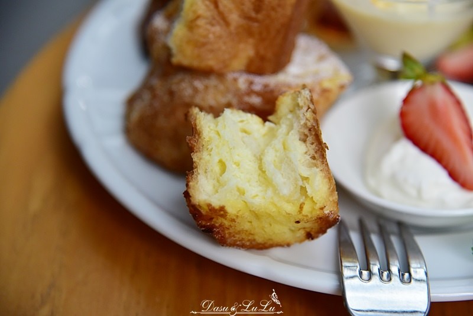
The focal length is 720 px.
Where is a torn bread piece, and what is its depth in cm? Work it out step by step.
Location: (262, 176)
Edges: (192, 152), (337, 202)
Size in pixels = √((337 - 192)² + (202 - 152)²) = 153 px
Real size ≈ 4.5 cm
Depth = focal length × real size / size in pixels = 720 × 4.5 / 153 = 21.2 cm
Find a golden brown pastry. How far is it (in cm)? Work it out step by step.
Location: (222, 93)
Edges: (126, 127), (342, 63)
Size in pixels = √((342 - 126)² + (127 - 63)²) = 225 px
Real size ≈ 8.3 cm
Depth = focal length × real size / size in pixels = 720 × 8.3 / 225 = 26.6 cm
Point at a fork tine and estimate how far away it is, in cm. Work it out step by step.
Location: (369, 251)
Edges: (362, 218), (373, 274)
Size in pixels = √((373 - 362)² + (274 - 218)²) = 57 px
Real size ≈ 1.7 cm
Depth = focal length × real size / size in pixels = 720 × 1.7 / 57 = 21.5 cm
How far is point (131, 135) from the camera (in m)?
0.275
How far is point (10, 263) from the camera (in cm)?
24.2
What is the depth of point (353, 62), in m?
0.347
